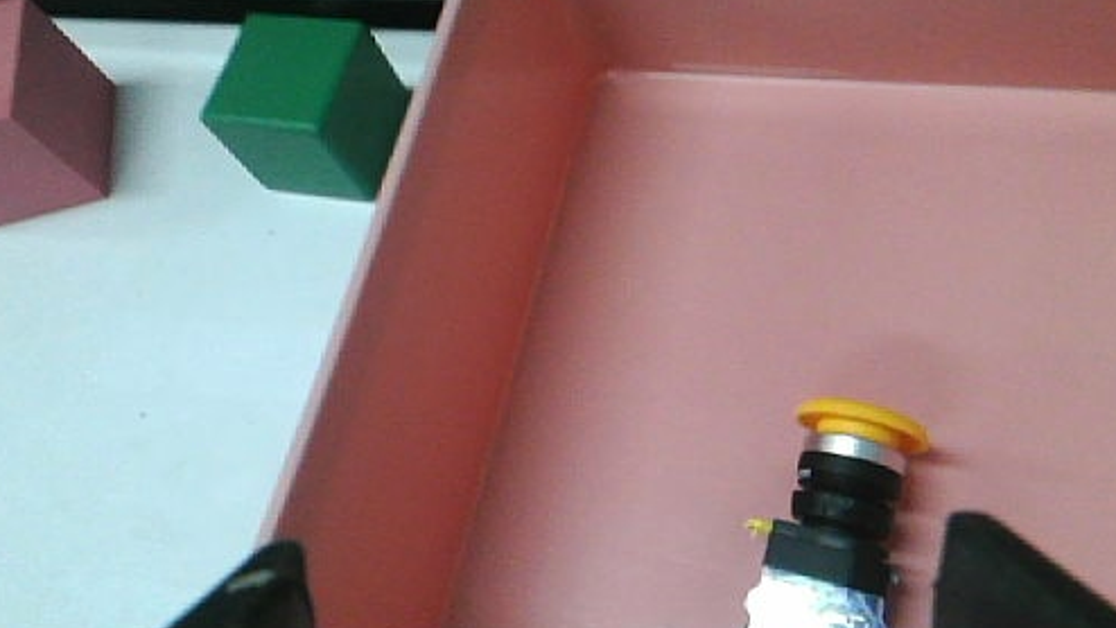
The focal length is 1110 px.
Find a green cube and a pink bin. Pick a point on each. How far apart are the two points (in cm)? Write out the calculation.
Green cube: pixel (308, 102), depth ~ 38.0 cm
Pink bin: pixel (961, 141), depth ~ 37.3 cm
Difference across the image ~ 22.0 cm
Depth difference = 38.0 - 37.3 = 0.7 cm
Distance = sqrt(difference across the image**2 + depth difference**2) = sqrt(22.0**2 + 0.7**2) = 22.0 cm
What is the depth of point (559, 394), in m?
0.36
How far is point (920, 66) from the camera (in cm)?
37.5
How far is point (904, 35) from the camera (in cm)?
36.2
